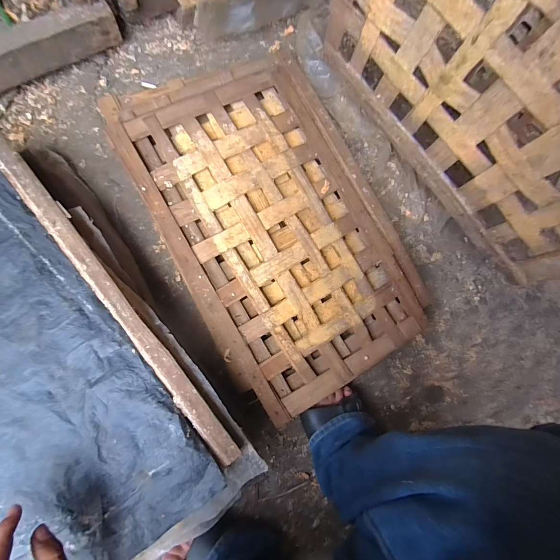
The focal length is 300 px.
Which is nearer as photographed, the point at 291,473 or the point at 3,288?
the point at 3,288

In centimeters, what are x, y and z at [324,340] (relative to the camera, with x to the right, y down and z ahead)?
(7.2, 10.1, 48.9)

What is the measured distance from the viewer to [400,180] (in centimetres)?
63.2

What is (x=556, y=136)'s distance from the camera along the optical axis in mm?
360

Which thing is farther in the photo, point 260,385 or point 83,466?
point 260,385

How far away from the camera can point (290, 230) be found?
1.659 feet

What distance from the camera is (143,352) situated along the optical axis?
1.204 ft

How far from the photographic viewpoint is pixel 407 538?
0.687 ft

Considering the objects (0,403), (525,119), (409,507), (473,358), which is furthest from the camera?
(473,358)

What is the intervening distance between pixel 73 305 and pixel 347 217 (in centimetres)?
44.0

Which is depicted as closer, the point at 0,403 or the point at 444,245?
the point at 0,403

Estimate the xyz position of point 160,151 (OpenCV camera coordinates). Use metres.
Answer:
(-0.193, -0.205, 0.483)

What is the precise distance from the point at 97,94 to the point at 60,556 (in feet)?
2.116

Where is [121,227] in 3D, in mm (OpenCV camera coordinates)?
(-265, -87, 492)

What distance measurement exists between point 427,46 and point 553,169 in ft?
0.727

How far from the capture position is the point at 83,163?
0.482 meters

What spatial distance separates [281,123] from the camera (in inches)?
21.03

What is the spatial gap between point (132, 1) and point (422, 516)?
2.419ft

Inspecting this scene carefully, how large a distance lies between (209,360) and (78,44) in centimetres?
54.4

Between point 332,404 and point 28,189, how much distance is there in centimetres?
54.3

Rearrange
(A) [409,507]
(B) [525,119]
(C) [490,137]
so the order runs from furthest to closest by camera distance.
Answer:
(C) [490,137]
(B) [525,119]
(A) [409,507]

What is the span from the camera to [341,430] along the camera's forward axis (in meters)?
0.455

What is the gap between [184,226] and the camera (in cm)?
47.0
